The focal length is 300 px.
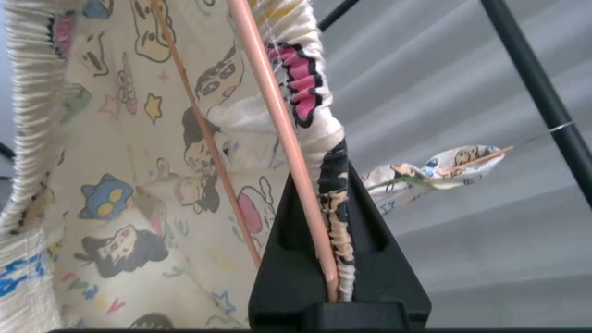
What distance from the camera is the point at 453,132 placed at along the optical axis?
100.3 centimetres

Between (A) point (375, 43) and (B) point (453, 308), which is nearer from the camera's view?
(B) point (453, 308)

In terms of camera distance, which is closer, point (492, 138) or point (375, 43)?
point (492, 138)

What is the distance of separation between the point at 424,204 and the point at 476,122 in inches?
12.68

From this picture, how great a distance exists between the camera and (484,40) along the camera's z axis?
0.956m

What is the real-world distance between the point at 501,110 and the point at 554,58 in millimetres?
180

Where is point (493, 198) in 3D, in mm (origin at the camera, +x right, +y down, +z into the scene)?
(606, 99, 903)

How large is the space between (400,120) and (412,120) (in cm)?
5.0

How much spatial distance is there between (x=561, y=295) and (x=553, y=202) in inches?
9.64

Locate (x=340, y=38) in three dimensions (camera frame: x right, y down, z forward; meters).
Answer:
(0.215, -0.601, 1.399)

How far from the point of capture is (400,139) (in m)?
1.147

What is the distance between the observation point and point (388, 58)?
3.964 ft

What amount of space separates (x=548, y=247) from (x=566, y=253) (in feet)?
0.121

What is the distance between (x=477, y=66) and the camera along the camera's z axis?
965 mm

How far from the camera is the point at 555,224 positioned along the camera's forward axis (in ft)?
2.605

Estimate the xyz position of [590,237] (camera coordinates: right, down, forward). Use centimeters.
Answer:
(74.5, 18.0, 74.2)

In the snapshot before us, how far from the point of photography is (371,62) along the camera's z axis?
49.73 inches

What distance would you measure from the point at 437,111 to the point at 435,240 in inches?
17.64

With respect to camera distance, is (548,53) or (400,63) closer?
(548,53)

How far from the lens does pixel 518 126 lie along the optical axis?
2.855ft

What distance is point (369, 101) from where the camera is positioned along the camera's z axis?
1.266m
